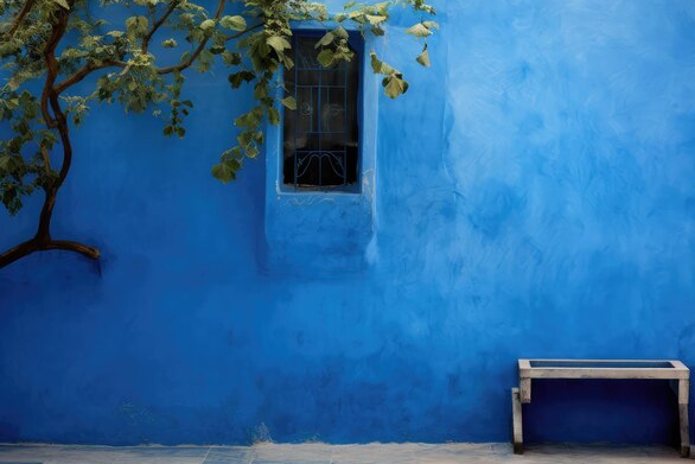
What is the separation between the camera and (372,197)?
8.00 meters

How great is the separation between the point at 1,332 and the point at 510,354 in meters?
3.47

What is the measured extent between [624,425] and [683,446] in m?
0.45

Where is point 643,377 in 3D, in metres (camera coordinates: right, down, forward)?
(1.91, 0.94, 7.75)

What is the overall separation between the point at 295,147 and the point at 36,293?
2037 millimetres

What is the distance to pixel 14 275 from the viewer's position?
824cm

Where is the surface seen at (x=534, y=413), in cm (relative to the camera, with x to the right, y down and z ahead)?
(128, 124, 821)

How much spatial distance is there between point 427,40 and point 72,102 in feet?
7.97

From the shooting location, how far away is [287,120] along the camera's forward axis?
8.22 m

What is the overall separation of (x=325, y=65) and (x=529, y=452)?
290 centimetres

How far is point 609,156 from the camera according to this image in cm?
809

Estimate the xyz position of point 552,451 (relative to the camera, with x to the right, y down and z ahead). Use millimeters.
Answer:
(1363, 1462, 8007)

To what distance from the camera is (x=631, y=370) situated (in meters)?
7.79

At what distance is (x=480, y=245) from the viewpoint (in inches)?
320

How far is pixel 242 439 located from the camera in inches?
324

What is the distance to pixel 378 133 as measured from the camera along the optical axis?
8110mm

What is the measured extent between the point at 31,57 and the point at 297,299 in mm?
2345

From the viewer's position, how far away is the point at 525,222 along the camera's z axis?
26.6 feet
